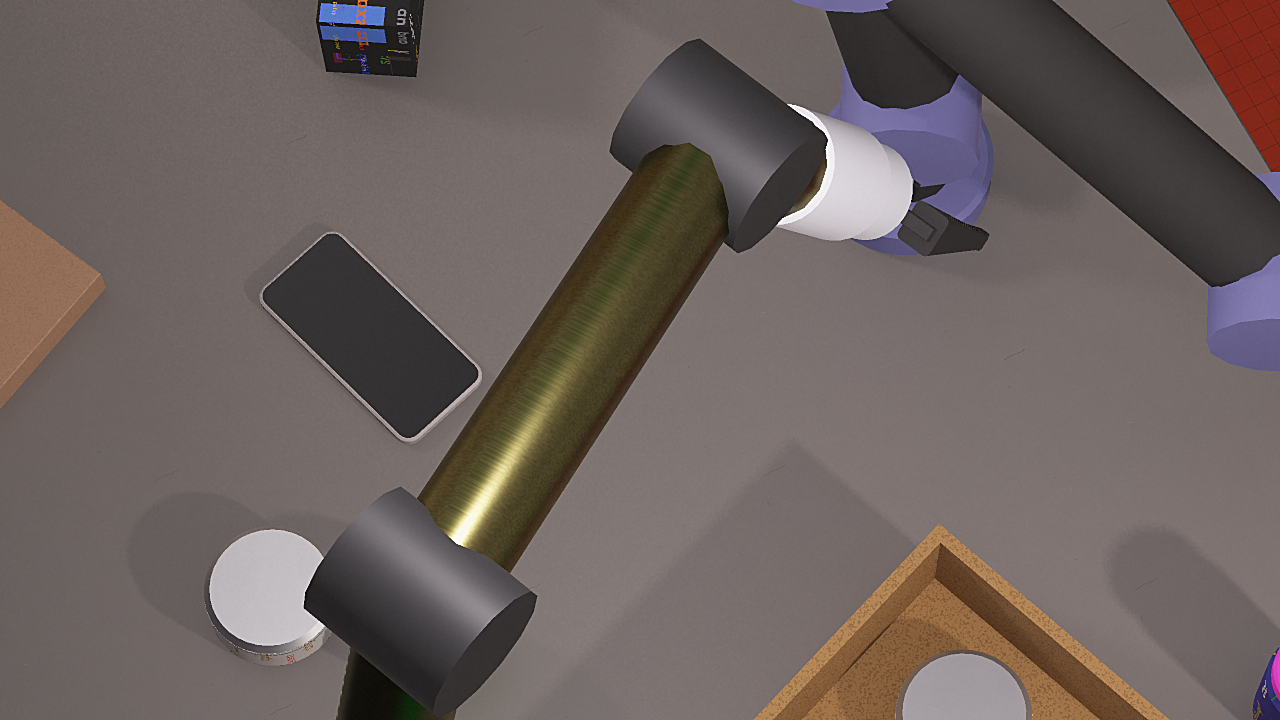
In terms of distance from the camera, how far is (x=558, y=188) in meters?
2.830

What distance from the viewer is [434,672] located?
2.066m

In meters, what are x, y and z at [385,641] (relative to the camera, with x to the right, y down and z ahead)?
(-0.124, 0.137, 2.076)

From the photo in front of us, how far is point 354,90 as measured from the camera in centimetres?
285.8

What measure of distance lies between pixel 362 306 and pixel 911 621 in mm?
414

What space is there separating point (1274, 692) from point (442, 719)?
26.21 inches

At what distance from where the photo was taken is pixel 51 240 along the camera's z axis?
279.4 cm

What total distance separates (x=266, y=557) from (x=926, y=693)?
42.5 cm

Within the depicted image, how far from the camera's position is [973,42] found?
8.149ft

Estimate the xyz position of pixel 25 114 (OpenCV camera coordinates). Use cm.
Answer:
(-41.1, -16.4, 285.6)

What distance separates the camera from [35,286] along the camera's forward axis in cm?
278.3

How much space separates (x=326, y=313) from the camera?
2.792m

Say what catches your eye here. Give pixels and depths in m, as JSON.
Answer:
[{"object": "phone", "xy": [371, 337], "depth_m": 2.785}]

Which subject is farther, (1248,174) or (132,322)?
(132,322)

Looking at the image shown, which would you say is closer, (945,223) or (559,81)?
(945,223)

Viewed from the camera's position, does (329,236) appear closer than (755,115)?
No

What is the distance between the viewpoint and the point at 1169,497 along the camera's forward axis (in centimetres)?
274.6

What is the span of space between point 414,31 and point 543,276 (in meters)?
0.185
